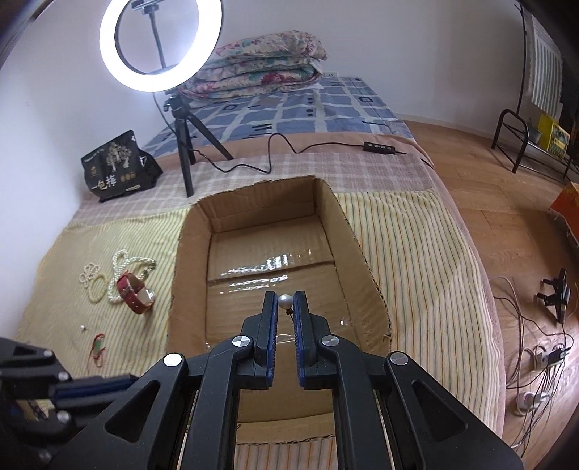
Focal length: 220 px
Prompt: Work out how far point x=311, y=207 is from the camera's viewpoint. (in centimetres) Round it.
Response: about 29 centimeters

Prompt: Let me know the depth of point x=273, y=422. (in centimetres) Round it.
Response: about 15 centimeters

Prompt: hey which is further back, point x=385, y=88 or point x=371, y=298
Response: point x=385, y=88

Prompt: Tell me by how much point x=380, y=122 is farther from the camera than point x=130, y=360. (in centimetres) Round it.
Response: about 35 centimeters

